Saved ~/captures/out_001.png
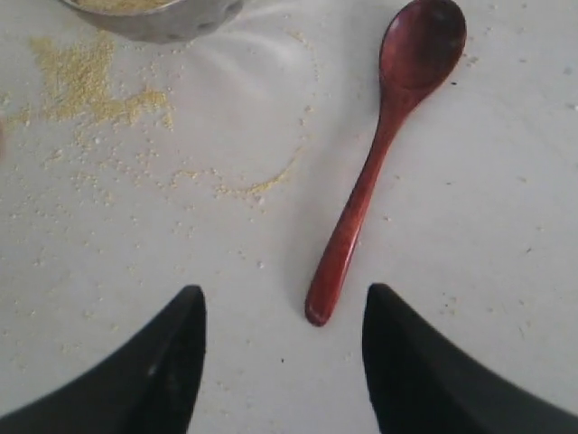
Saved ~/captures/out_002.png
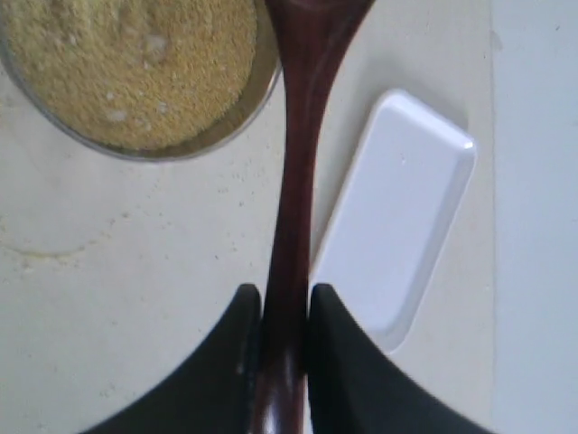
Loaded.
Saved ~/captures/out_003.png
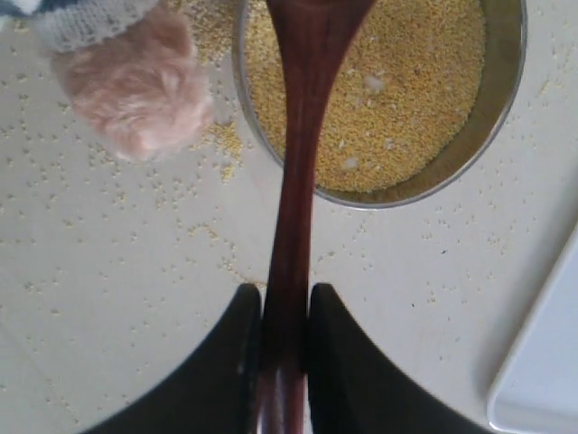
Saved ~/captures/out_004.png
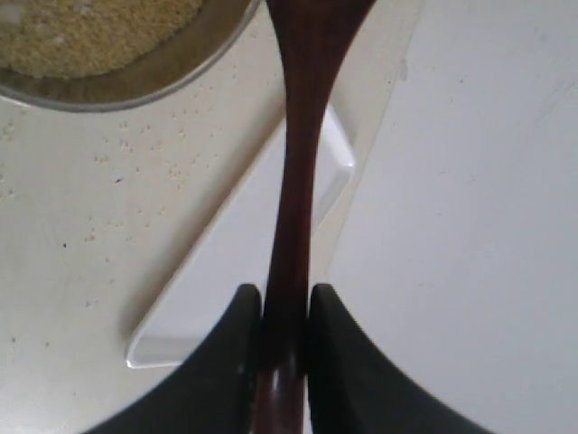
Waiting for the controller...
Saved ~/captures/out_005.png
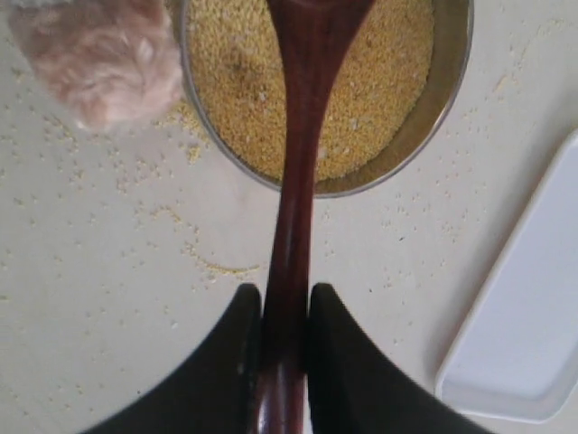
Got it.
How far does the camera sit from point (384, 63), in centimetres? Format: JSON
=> {"result_cm": 23.2}
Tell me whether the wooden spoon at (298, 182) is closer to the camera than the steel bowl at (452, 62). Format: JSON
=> {"result": true}
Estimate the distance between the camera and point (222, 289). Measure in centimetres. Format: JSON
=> {"result_cm": 28.1}
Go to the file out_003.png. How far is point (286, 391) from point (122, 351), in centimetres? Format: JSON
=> {"result_cm": 20.1}
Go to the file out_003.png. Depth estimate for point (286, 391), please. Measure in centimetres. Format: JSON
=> {"result_cm": 9.9}
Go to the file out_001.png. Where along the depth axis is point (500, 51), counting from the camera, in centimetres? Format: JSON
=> {"result_cm": 24.0}
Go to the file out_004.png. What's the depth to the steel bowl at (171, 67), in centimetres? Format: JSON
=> {"result_cm": 16.6}
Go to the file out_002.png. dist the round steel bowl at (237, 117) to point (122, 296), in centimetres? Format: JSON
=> {"result_cm": 14.2}
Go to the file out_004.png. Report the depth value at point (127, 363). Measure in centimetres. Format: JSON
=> {"result_cm": 33.6}
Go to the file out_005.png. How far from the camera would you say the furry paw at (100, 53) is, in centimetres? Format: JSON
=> {"result_cm": 13.3}
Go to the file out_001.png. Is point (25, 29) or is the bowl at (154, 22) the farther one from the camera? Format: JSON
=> {"result": "point (25, 29)"}
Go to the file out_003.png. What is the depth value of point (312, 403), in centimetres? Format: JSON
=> {"result_cm": 10.3}
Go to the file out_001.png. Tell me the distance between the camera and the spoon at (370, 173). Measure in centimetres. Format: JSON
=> {"result_cm": 23.7}
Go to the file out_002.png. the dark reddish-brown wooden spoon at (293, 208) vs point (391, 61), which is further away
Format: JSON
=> {"result": "point (391, 61)"}
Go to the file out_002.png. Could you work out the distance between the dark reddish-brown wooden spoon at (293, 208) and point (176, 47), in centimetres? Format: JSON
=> {"result_cm": 16.5}
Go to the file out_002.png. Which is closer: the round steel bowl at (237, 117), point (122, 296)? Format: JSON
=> {"result": "round steel bowl at (237, 117)"}
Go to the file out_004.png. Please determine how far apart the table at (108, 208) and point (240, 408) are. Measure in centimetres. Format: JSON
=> {"result_cm": 21.0}
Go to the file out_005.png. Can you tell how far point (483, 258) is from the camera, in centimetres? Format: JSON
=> {"result_cm": 36.3}
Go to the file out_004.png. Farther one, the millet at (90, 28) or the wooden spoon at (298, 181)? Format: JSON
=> {"result": "millet"}
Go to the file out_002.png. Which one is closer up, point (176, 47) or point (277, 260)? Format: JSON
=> {"result": "point (277, 260)"}
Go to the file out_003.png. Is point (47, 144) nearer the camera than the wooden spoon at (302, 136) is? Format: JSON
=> {"result": false}
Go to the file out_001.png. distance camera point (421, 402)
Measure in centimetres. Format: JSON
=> {"result_cm": 7.8}
